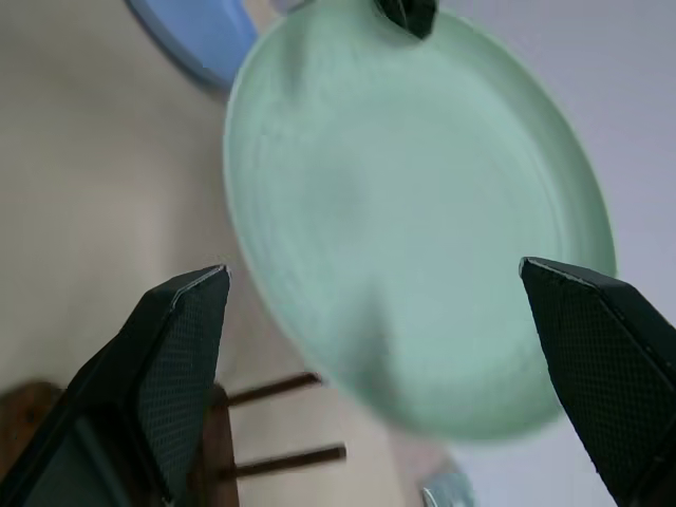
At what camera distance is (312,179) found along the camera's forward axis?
0.17 metres

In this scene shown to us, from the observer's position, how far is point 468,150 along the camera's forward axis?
0.22 meters

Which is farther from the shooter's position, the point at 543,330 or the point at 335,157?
the point at 335,157

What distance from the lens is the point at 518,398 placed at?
0.516ft

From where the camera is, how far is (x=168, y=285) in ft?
0.26

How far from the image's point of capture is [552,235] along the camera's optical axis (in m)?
0.21

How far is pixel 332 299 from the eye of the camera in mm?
156

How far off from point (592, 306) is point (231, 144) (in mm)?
120

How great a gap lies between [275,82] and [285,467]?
16.2 centimetres

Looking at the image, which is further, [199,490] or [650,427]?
[199,490]

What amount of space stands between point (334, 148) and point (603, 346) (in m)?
0.14

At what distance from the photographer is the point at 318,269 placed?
15.9 centimetres

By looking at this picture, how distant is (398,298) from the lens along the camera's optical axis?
0.553 ft

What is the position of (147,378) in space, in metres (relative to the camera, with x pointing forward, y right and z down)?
(0.060, -0.027, 0.018)

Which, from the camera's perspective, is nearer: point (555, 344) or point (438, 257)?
point (555, 344)

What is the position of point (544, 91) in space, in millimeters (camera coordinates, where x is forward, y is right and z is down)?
(222, 113, -86)

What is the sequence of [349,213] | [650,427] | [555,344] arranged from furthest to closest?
1. [349,213]
2. [555,344]
3. [650,427]

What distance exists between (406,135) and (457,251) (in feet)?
0.21

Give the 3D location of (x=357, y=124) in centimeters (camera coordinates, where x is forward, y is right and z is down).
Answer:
(19.8, 1.1, -6.0)

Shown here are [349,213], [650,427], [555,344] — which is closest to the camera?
[650,427]

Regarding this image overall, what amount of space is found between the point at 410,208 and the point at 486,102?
0.08 metres

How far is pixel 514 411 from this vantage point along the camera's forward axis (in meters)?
0.15

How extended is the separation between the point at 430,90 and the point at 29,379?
0.23 meters
